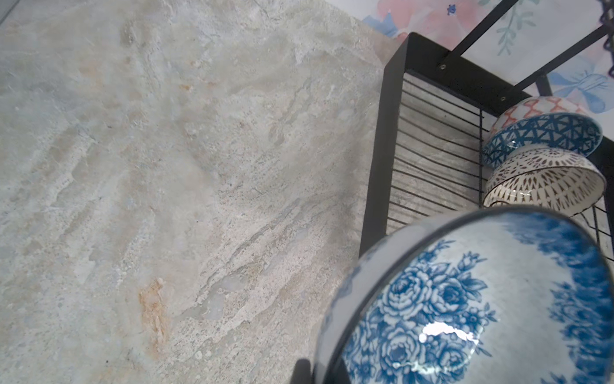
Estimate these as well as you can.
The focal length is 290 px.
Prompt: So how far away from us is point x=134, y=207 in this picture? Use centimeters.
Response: 25.9 cm.

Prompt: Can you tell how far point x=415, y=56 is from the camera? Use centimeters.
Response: 35.4 cm.

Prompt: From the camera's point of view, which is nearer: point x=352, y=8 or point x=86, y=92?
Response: Point x=86, y=92.

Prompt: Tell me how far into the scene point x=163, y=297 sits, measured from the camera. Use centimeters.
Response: 24.5 cm.

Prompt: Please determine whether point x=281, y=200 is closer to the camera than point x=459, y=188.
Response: Yes.

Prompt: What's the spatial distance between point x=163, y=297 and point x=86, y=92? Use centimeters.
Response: 18.7 cm.

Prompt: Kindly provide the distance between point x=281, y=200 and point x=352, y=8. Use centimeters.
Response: 28.9 cm.

